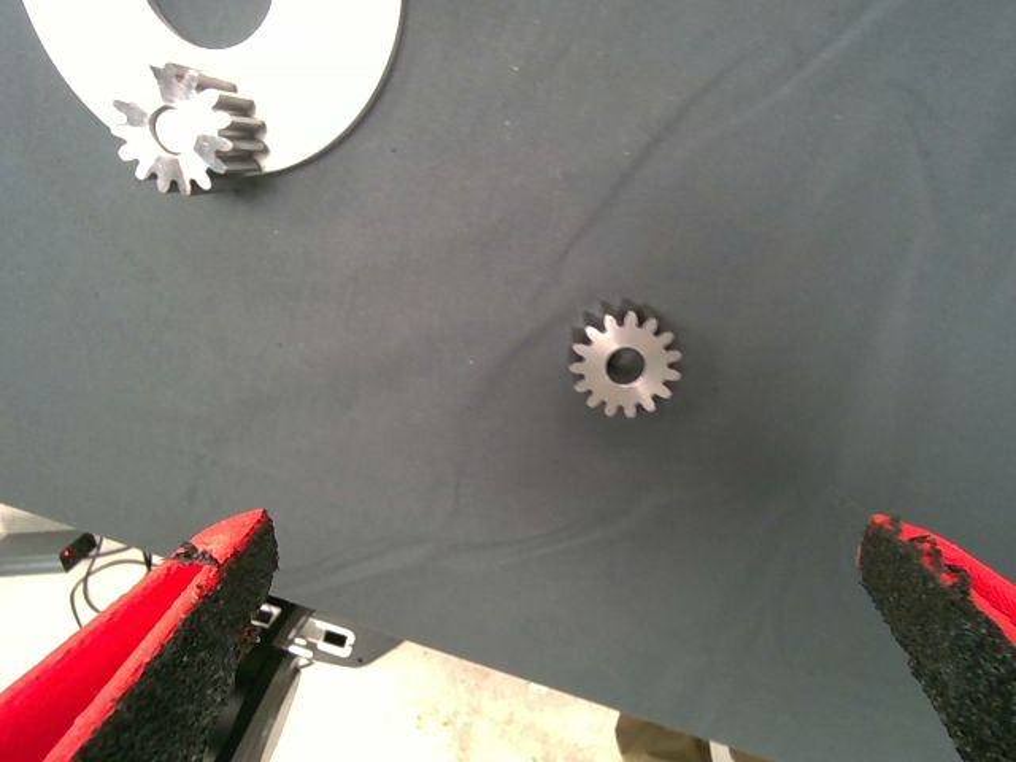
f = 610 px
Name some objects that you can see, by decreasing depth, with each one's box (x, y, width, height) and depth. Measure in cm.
metal gear: [568, 310, 113, 109], 24.9 cm
white ring: [24, 0, 378, 171], 22.2 cm
metal gear: [111, 64, 156, 131], 21.3 cm

